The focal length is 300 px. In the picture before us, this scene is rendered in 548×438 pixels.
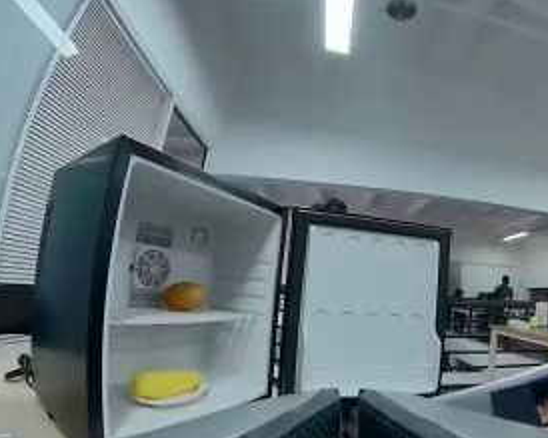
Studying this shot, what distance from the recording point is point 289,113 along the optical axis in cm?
318.4

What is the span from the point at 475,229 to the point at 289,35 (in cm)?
382.4

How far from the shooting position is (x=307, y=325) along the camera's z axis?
0.640m

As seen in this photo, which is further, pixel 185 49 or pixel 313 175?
pixel 313 175

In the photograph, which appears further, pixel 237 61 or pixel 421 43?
pixel 237 61

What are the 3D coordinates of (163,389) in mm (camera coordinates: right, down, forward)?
(-215, 305, 513)

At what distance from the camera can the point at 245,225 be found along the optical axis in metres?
0.743

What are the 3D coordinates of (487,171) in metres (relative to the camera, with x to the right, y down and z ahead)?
(2.292, -0.569, 2.757)

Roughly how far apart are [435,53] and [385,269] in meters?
3.082

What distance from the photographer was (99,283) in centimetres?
38.0

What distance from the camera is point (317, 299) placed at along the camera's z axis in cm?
65.1

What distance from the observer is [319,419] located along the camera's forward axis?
0.085 meters

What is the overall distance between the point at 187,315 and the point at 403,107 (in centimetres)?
319.3

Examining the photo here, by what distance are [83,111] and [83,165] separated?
4.420 ft

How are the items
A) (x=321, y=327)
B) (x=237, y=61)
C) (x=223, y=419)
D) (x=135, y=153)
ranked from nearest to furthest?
(x=223, y=419), (x=135, y=153), (x=321, y=327), (x=237, y=61)

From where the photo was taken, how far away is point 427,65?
2.840 meters

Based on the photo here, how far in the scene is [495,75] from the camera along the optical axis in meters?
2.625

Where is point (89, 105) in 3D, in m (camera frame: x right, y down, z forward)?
(-1.024, -0.616, 1.560)

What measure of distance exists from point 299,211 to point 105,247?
0.406 meters

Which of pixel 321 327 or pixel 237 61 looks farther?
pixel 237 61

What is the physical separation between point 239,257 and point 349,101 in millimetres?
2861

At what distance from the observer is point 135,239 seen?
0.635 m

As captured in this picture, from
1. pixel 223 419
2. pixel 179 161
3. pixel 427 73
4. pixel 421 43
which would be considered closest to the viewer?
pixel 223 419
